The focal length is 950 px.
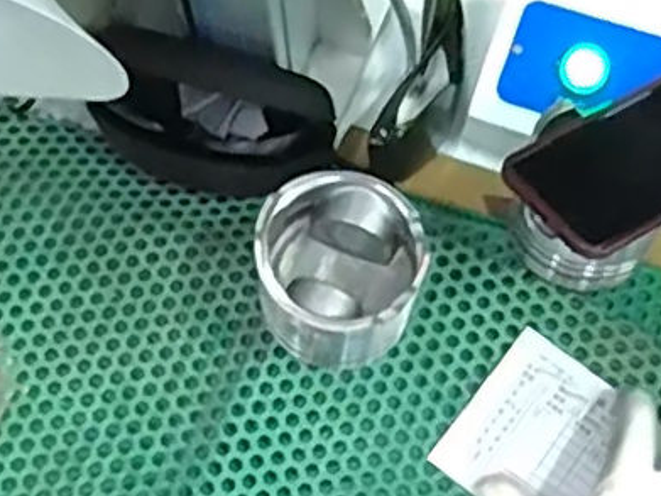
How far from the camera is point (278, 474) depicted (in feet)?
1.775

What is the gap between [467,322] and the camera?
57.6cm

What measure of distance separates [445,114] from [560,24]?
92mm

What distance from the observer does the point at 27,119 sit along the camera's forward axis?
64.3 centimetres

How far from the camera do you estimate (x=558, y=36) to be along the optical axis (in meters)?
0.612

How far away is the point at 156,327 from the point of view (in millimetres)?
572

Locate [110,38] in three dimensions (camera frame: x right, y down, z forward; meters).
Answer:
(-0.141, -0.134, 0.615)

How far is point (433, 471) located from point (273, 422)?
97mm

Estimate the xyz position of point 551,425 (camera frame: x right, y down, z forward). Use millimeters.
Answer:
(128, 103, 549)

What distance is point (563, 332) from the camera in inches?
22.45

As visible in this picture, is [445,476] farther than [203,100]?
No

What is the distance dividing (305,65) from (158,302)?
0.200 meters

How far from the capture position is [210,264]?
0.588 meters

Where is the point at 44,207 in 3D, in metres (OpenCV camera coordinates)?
(-0.180, -0.025, 0.603)

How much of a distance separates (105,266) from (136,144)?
0.297 ft

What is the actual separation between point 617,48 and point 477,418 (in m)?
0.250

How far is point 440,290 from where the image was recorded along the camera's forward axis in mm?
584

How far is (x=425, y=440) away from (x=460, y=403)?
3.1 centimetres

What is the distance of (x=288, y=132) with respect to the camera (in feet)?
1.935
